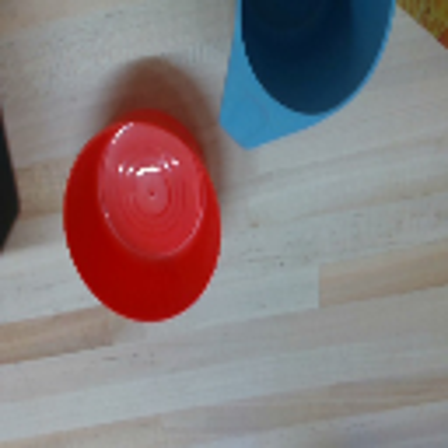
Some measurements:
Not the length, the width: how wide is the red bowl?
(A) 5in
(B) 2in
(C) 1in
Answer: A
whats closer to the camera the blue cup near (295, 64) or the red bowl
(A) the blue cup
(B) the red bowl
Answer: A
